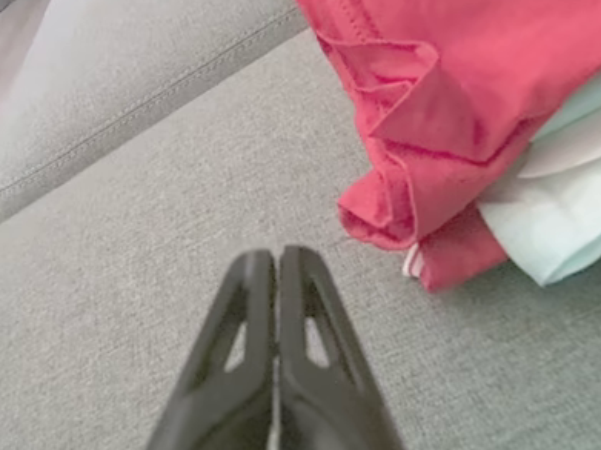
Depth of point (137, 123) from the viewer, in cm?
Point (137, 123) lies at roughly 60.7cm from the camera.
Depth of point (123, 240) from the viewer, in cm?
Point (123, 240) lies at roughly 31.9cm from the camera.
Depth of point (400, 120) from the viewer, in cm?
Point (400, 120) lies at roughly 18.5cm from the camera.
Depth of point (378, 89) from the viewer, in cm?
Point (378, 89) lies at roughly 20.0cm from the camera.
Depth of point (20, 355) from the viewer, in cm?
Point (20, 355) lies at roughly 29.2cm from the camera.
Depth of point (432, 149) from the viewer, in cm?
Point (432, 149) lies at roughly 18.5cm from the camera.
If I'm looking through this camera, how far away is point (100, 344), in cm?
From where the picture was taken, point (100, 344) is about 26.9cm away.
